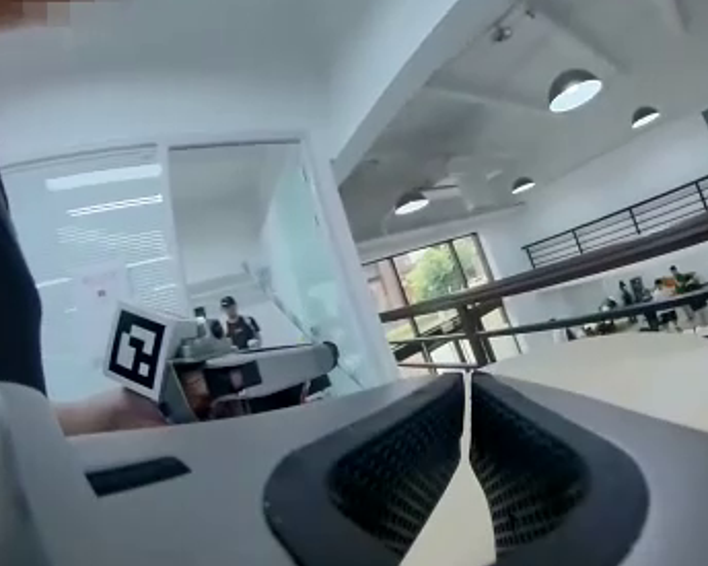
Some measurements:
[INFO] estimated depth of point 585,235: 5.67 metres
[INFO] estimated depth of point 634,276: 5.48 metres
[INFO] estimated depth of point 663,305: 0.66 metres
